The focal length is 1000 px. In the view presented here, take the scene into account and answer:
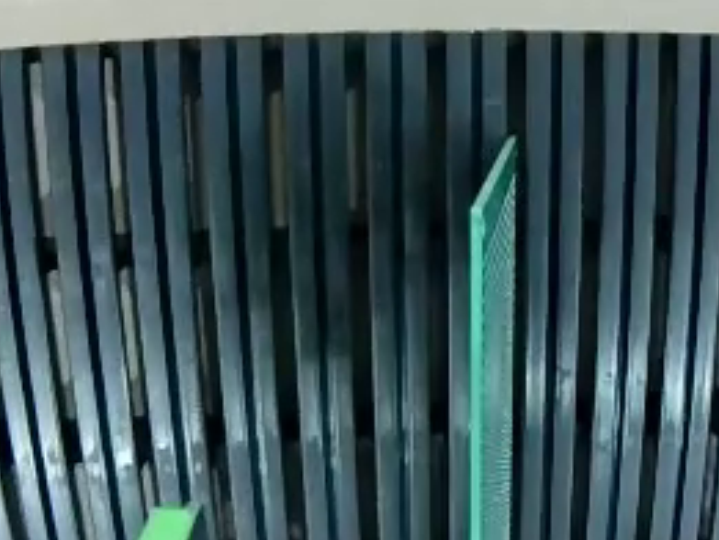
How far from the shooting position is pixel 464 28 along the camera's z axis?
20.7cm

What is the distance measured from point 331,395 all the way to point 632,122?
8.5 cm

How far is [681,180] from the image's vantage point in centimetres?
19.6

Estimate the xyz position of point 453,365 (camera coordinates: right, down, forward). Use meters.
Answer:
(0.019, 0.020, 0.204)

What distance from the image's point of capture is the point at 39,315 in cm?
19.7

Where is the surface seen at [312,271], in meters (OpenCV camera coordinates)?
(-0.009, 0.000, 0.197)

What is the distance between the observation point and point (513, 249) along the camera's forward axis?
0.202m

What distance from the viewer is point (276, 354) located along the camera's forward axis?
20.6 cm

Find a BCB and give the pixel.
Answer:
(486,406)

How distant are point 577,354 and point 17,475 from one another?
127 mm

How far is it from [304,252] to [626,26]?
0.286 ft

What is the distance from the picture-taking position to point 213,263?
0.197 m

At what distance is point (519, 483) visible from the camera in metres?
0.214

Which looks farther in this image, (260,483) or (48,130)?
(260,483)

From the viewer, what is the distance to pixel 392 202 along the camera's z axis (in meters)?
0.197

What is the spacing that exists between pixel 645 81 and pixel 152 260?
0.106 metres
